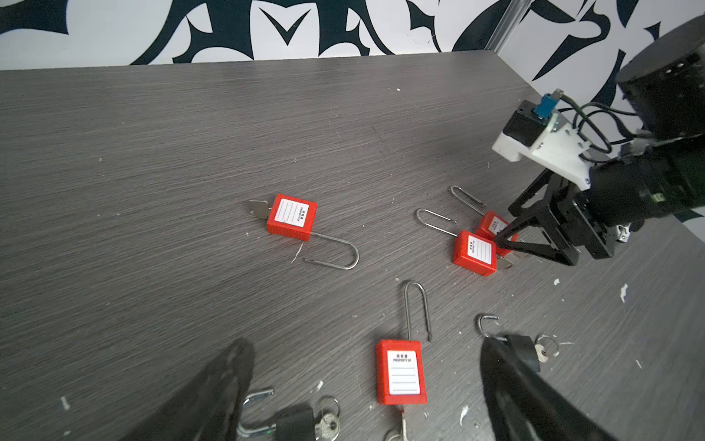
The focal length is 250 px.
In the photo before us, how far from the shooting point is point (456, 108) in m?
0.48

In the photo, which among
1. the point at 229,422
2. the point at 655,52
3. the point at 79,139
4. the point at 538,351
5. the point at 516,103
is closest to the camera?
the point at 229,422

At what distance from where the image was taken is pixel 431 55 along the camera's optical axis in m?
0.57

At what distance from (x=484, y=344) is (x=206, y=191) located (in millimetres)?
301

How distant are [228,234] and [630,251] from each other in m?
0.59

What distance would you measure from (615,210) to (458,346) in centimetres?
18.6

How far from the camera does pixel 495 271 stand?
289 mm

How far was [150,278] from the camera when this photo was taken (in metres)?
0.24

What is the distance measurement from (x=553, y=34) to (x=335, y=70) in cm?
57.2

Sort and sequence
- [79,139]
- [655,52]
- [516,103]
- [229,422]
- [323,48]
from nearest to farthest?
[229,422] < [655,52] < [79,139] < [323,48] < [516,103]

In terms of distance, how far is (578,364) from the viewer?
27.6cm

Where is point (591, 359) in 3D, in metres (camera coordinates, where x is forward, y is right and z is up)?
(0.281, 0.277, -0.151)

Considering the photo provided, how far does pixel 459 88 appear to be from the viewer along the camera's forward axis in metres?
0.53

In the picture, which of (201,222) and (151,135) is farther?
(151,135)

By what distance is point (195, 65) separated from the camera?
38.7cm

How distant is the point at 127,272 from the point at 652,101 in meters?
0.44

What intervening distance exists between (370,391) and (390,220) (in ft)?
0.57

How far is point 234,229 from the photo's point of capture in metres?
0.28

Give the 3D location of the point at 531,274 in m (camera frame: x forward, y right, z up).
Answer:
(0.323, 0.238, -0.066)

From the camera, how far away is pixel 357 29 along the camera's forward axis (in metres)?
0.49

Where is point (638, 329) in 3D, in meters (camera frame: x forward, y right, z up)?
(0.314, 0.376, -0.134)

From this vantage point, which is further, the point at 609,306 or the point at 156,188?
the point at 609,306
